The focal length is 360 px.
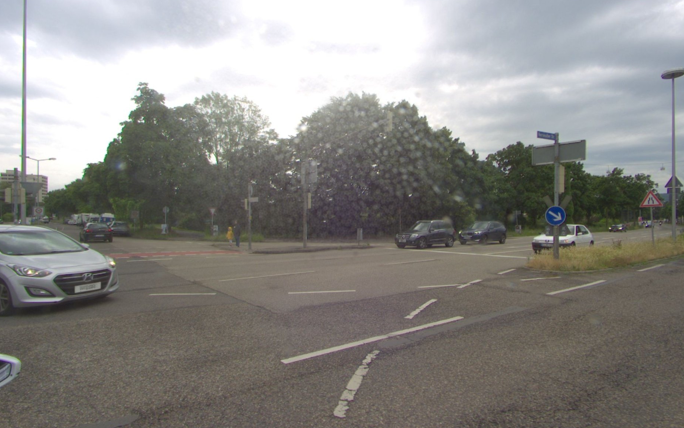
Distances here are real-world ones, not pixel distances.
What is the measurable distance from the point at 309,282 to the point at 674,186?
2417 cm

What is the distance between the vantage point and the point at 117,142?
36694 mm

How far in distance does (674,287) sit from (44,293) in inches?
508

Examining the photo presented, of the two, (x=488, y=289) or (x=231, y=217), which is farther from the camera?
(x=231, y=217)

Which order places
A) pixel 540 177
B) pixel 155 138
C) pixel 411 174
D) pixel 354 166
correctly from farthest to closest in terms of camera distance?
pixel 540 177 > pixel 411 174 > pixel 155 138 > pixel 354 166

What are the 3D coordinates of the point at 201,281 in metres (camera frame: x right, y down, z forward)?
(-3.62, 1.67, 9.38)

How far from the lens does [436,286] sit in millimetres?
8537

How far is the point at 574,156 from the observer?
36.9 ft

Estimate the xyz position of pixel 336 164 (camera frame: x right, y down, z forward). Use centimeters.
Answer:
(-50, -439, 3331)

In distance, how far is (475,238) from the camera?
81.9 feet

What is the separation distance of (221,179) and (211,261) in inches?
894

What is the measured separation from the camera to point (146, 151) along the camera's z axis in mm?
33559

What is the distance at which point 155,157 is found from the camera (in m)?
34.2

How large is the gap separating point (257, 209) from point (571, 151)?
110ft

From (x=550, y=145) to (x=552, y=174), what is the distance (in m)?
47.5

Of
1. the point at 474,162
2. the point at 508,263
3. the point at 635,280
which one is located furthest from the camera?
the point at 474,162

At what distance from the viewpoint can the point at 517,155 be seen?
57326mm

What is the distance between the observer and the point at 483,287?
8.22m

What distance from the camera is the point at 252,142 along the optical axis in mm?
37474

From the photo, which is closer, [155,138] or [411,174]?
[155,138]

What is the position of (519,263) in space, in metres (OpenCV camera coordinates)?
(6.53, 1.77, 13.35)

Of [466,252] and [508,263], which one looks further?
[466,252]

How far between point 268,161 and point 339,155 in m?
7.30
